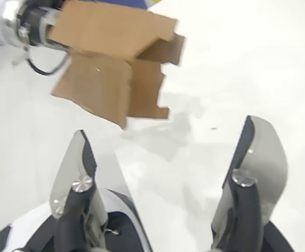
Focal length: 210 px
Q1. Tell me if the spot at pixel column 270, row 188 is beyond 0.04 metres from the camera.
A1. Yes.

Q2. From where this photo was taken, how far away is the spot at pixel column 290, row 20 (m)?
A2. 0.492 metres.

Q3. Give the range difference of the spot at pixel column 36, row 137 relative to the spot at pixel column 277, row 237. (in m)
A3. 1.320 metres.

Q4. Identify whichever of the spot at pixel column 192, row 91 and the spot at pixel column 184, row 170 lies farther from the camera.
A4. The spot at pixel column 192, row 91.

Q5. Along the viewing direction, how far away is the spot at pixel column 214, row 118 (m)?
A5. 0.439 metres.

